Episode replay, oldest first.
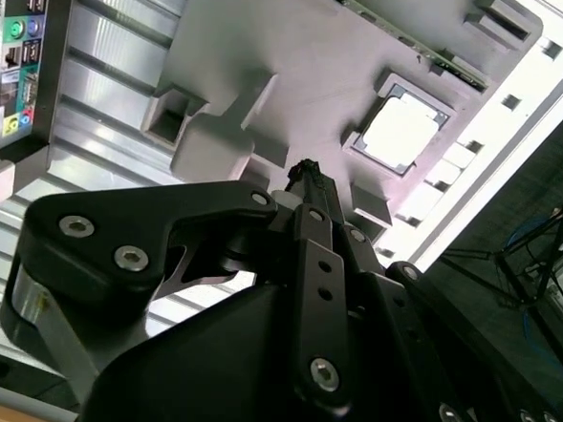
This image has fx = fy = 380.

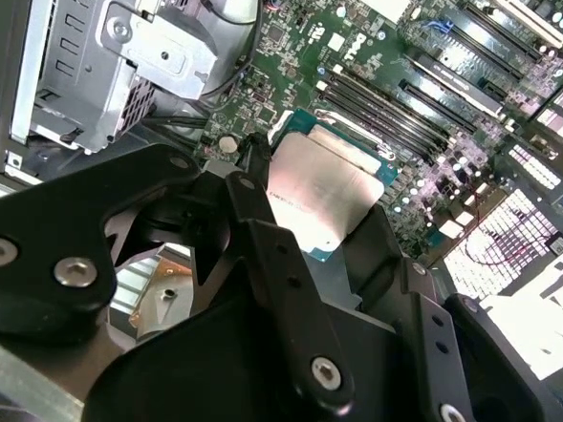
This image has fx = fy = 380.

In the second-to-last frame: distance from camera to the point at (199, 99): 28 cm
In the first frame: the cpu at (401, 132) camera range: 27 cm
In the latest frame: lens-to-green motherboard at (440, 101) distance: 38 cm
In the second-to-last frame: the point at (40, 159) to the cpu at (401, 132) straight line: 28 cm
